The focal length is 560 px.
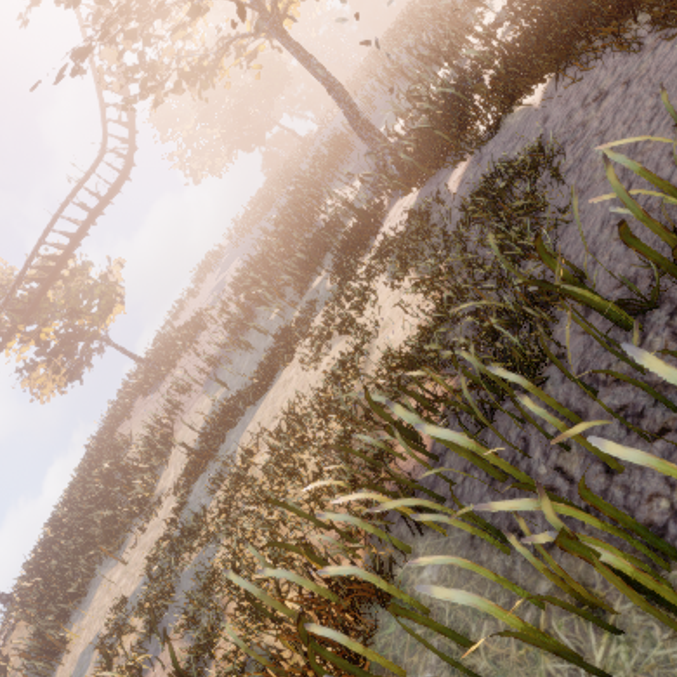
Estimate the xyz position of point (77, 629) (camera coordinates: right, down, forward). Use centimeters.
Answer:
(-903, 993, 1917)

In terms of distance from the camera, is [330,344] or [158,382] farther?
[158,382]

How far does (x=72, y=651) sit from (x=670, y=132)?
68.7ft

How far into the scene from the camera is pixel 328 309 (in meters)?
14.7

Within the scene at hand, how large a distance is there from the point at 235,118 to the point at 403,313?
44283mm

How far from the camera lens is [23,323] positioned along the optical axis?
30454mm

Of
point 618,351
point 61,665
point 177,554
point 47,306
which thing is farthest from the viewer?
point 47,306

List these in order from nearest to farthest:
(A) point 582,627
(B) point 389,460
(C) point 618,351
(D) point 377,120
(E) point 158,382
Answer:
(A) point 582,627, (C) point 618,351, (B) point 389,460, (D) point 377,120, (E) point 158,382

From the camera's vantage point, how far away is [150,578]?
14.3 metres

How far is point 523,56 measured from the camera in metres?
10.9

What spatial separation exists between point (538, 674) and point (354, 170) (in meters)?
21.4

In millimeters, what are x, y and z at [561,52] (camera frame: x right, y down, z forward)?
(3682, -4774, 9229)

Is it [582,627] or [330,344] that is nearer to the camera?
[582,627]

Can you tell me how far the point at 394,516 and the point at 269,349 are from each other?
37.6 feet

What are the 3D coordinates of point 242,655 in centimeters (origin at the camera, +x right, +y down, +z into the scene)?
(-125, 398, 724)

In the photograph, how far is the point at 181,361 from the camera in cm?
3232

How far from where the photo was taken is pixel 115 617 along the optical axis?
1581 cm

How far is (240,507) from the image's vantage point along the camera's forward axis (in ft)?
37.1

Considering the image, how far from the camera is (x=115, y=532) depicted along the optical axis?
2220cm

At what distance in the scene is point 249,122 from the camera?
1835 inches

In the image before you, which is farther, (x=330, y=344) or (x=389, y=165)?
(x=389, y=165)

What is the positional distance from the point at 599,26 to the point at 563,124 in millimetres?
1856

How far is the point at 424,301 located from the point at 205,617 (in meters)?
6.49
